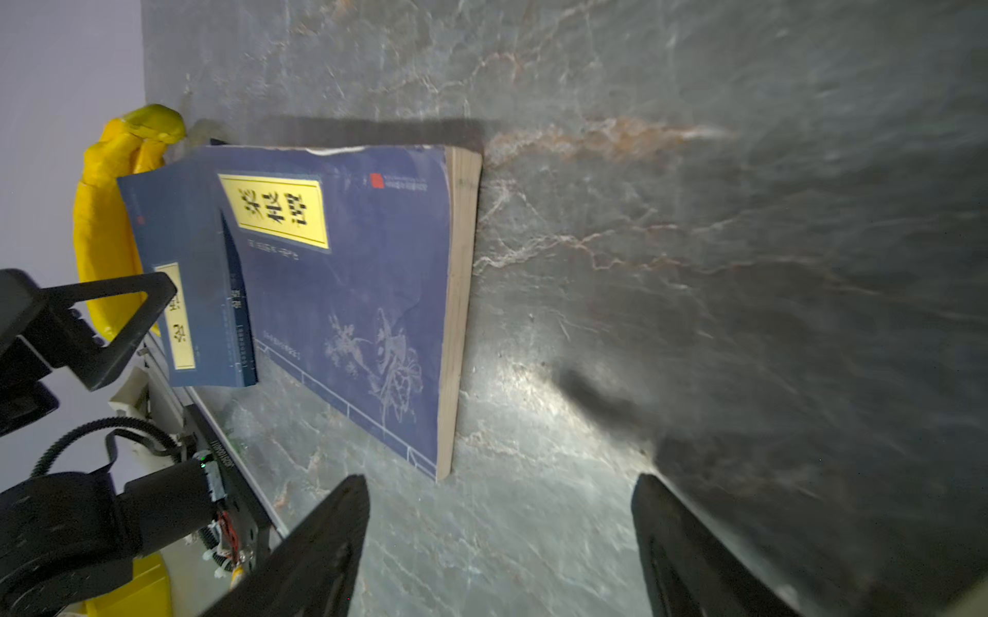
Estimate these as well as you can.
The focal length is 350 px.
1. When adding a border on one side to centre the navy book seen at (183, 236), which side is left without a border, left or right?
right
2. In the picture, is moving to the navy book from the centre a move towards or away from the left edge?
towards
